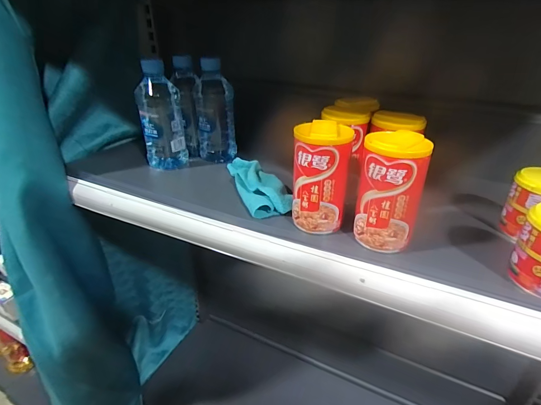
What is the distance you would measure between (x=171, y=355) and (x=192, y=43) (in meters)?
0.860

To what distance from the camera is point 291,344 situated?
1.003 meters

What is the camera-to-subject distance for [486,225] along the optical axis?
1.249 ft

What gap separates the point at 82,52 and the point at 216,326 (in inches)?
32.52

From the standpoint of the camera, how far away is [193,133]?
57.2 centimetres

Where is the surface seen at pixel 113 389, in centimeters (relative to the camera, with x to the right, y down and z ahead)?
(-34.6, 41.7, 74.2)

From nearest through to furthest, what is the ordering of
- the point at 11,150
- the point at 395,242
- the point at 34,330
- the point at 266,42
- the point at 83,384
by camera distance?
the point at 395,242
the point at 11,150
the point at 34,330
the point at 83,384
the point at 266,42

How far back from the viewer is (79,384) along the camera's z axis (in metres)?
0.700

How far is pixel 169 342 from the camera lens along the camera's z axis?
99.9 cm

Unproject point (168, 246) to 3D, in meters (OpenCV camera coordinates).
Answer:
(-0.264, 0.114, 0.850)

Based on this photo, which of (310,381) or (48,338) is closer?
(48,338)

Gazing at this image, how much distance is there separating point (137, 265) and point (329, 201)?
0.637 metres

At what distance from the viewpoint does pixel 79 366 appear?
0.685 meters

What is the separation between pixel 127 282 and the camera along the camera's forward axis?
33.18 inches

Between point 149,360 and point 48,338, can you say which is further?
point 149,360

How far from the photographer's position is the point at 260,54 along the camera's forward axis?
2.669 feet

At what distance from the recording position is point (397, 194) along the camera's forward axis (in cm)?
30.7

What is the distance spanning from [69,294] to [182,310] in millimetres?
445

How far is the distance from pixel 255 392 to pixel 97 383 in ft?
1.403

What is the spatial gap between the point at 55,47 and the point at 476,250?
2.213ft

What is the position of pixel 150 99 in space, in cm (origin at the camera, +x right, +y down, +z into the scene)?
(-18.7, -16.4, 50.6)

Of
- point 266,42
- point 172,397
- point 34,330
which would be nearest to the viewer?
point 34,330

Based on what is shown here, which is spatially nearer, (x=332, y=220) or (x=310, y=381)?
(x=332, y=220)
